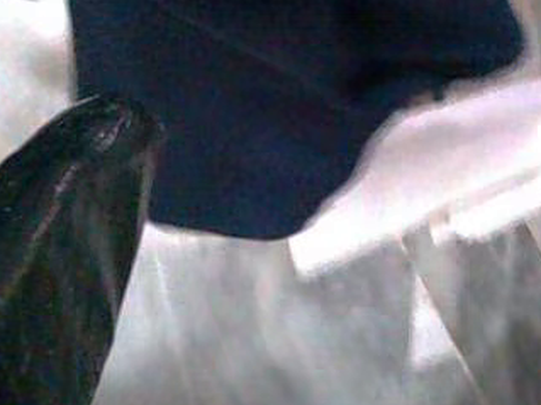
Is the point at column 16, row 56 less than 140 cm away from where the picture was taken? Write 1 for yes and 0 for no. 1
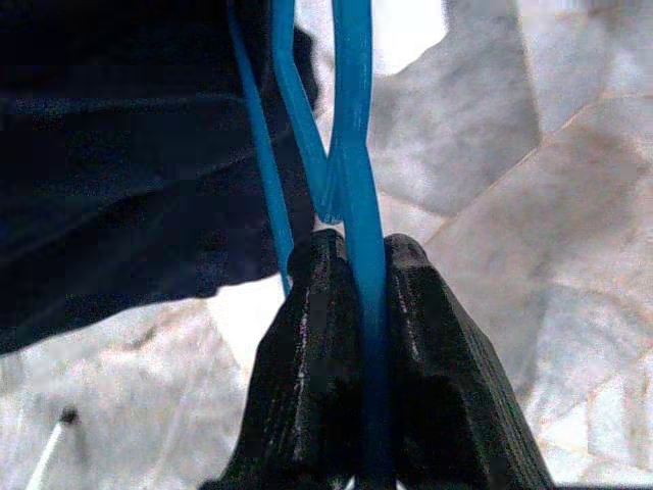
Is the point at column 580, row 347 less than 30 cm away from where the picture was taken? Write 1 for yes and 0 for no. 0
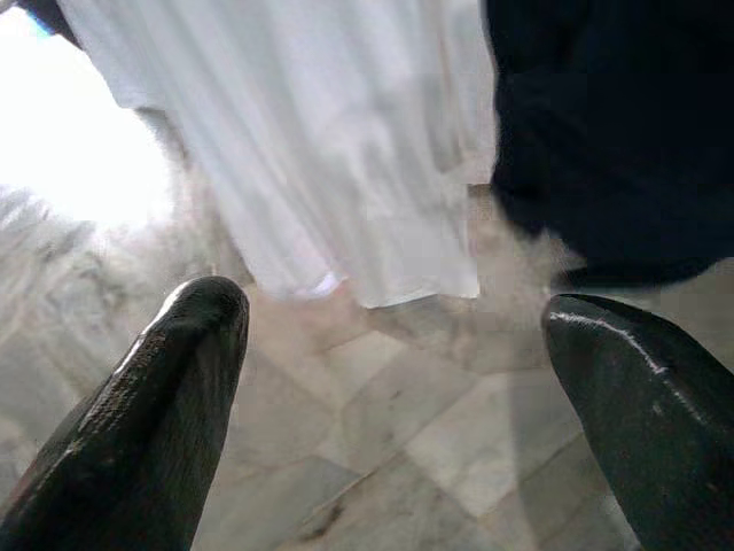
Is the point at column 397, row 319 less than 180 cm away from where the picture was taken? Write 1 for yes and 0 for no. 1
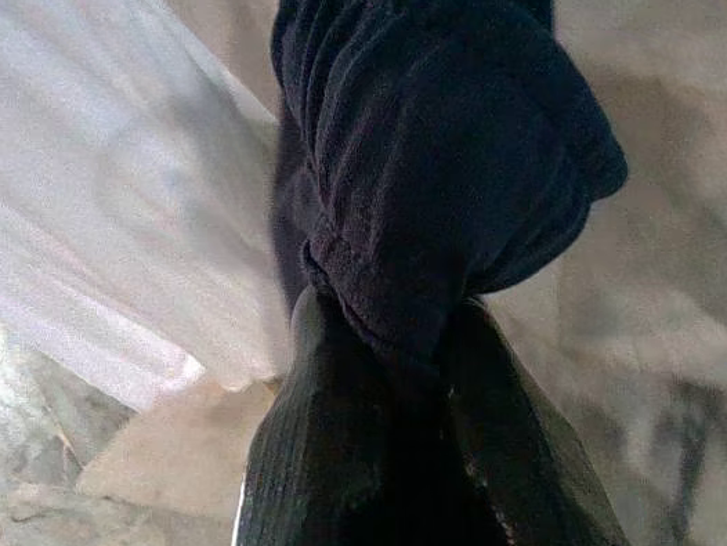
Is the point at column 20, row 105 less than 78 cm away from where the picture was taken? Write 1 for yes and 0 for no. 1
